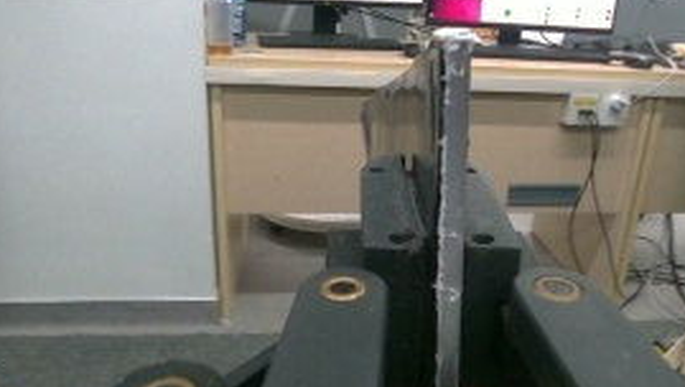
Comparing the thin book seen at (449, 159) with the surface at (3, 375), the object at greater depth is the surface at (3, 375).
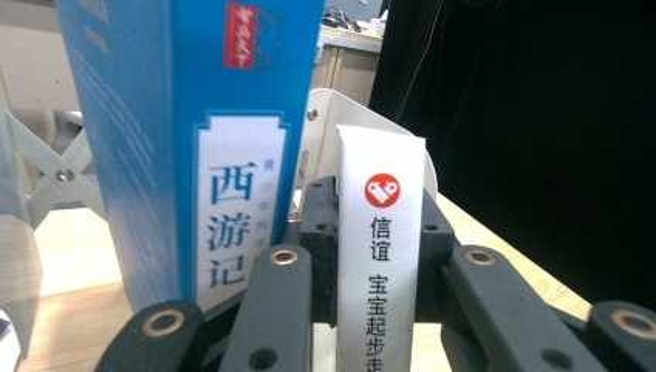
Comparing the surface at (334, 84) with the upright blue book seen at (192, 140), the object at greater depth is the surface at (334, 84).
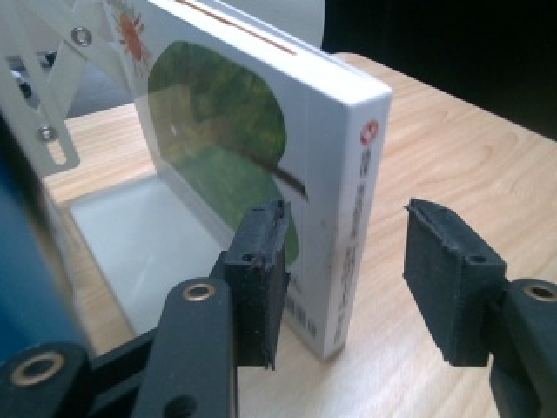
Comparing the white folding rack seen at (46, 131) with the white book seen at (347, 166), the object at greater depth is the white folding rack.
